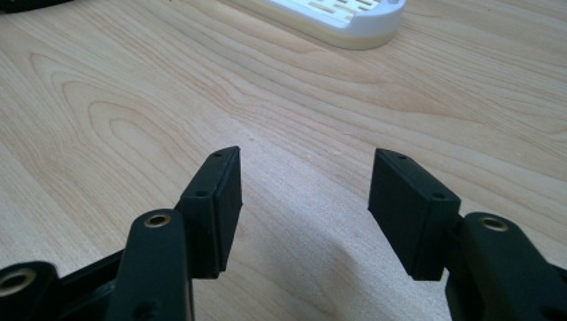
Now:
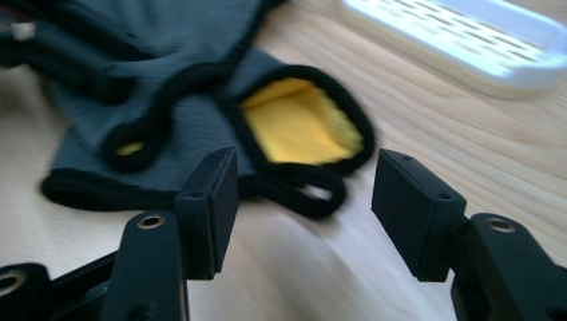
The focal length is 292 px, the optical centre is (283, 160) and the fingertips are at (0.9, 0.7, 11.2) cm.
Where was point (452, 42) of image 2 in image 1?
[308, 3]
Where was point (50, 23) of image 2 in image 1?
out of view
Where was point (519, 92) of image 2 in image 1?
[363, 41]
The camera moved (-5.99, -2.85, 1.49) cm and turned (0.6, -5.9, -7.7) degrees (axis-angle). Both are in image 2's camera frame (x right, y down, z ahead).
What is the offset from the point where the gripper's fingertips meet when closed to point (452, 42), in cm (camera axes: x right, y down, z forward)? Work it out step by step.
Same point in image 1: (308, 3)
Lens distortion: small
Corrected for the turn = (308, 3) rotated by (-0.6, 5.9, 7.7) degrees = (359, 11)
Disparity in x = 359 − 452 = -93 px
Pixels from centre = 359 − 283 = 76 px
Depth = (focal length × move right − pixels from centre × move ahead) / disparity = (292 × (-5.99) − 76 × 1.49) / (-93) = (-1749.08 − 113.24) / (-93) = -1862.32 / (-93) = 20.0 cm
Right of the camera ≈ 11.8 cm
Down from the camera ≈ -8.2 cm
Offset = (right, down, depth) − fingertips = (11.8, -8.2, 20.0) − (0.9, 0.7, 11.2) = (10.9, -8.9, 8.8) cm
Between the fingers? no
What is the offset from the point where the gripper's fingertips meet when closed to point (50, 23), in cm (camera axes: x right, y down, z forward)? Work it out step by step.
Same point in image 1: out of view, so can't triangulate
Depth ≈ 13.9 cm
Right of the camera = (x − centre x) × depth / focal length = (50 − 283) × 13.9 / 292 = -11.1 cm
Down from the camera = (y − centre y) × depth / focal length = (23 − 160) × 13.9 / 292 = -6.5 cm
Offset = (right, down, depth) − fingertips = (-11.1, -6.5, 13.9) − (0.9, 0.7, 11.2) = (-12.0, -7.2, 2.7) cm
Between the fingers? no
